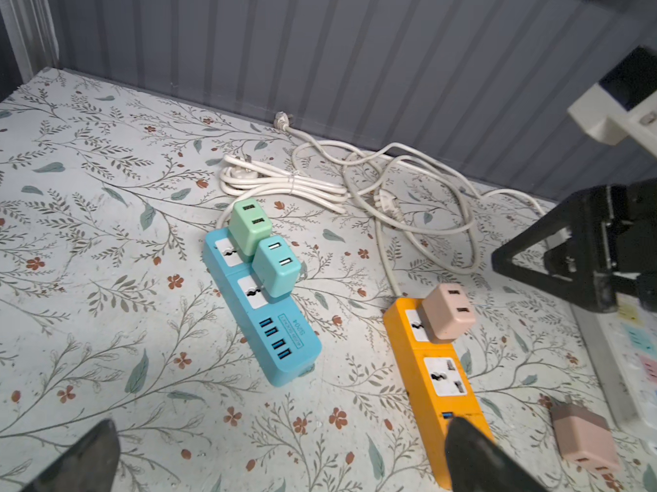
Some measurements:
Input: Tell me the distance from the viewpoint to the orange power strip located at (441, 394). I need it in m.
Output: Approximately 0.294 meters.
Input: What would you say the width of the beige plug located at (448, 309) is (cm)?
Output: 4.4 centimeters or so.
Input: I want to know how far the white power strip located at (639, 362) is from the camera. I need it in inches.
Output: Its depth is about 15.0 inches.
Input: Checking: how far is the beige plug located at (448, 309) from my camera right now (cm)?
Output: Roughly 30.2 centimeters from the viewpoint.
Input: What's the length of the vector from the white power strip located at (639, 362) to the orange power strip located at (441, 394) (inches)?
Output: Estimated: 11.3 inches.
